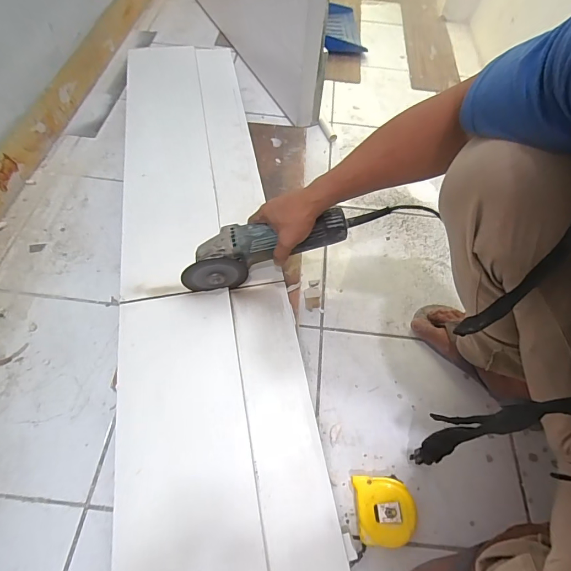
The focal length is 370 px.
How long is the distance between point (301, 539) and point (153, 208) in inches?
22.44

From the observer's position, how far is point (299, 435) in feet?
1.69

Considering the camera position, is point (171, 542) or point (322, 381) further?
point (322, 381)

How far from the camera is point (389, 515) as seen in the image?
0.46 metres

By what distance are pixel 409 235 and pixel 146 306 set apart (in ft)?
1.72

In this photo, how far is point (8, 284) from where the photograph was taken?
64.4cm

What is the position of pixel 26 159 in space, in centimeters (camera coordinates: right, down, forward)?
(-53.3, -26.0, 75.9)

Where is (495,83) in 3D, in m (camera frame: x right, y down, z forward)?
(0.179, -0.172, 0.314)

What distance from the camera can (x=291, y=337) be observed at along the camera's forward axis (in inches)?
22.90

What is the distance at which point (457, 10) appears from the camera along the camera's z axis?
1276 millimetres

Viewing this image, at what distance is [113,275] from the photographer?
0.67 metres

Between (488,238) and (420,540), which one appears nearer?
(488,238)

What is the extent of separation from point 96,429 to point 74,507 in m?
0.10

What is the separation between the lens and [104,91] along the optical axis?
93.0 centimetres

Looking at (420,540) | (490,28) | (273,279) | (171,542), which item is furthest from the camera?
(490,28)

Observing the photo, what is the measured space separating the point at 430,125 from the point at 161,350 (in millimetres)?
462

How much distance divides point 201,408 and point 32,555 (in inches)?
10.29

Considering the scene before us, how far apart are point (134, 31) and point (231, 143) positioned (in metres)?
0.62

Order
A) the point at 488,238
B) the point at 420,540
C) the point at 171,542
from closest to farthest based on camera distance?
the point at 488,238, the point at 171,542, the point at 420,540

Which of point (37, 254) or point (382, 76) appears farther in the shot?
point (382, 76)

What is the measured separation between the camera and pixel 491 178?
1.034 ft

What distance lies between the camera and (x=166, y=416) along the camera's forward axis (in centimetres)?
50.1

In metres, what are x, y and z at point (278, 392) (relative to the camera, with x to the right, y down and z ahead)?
(-0.010, 0.157, 0.542)
